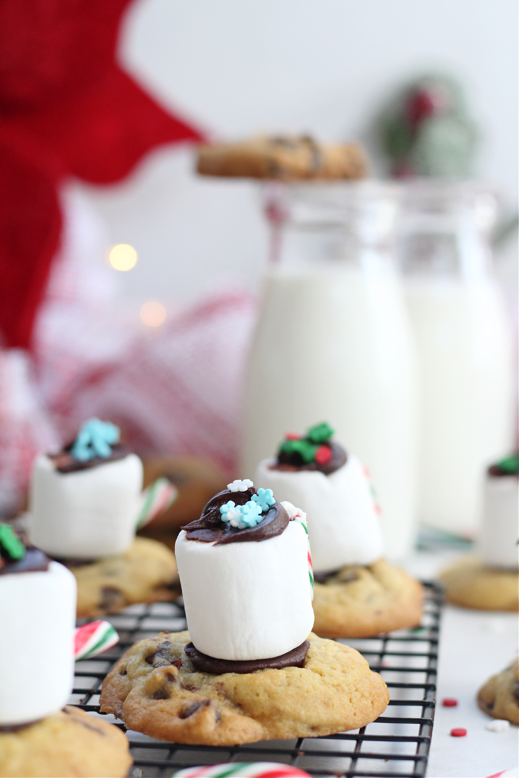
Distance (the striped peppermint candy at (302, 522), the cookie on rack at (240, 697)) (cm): 4.4
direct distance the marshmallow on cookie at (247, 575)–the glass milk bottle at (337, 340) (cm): 16.8
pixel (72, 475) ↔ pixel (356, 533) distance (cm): 8.3
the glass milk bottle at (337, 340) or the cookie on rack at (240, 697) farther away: glass milk bottle
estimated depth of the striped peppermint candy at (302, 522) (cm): 31.7
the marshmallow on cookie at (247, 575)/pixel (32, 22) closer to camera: marshmallow on cookie at (247, 575)
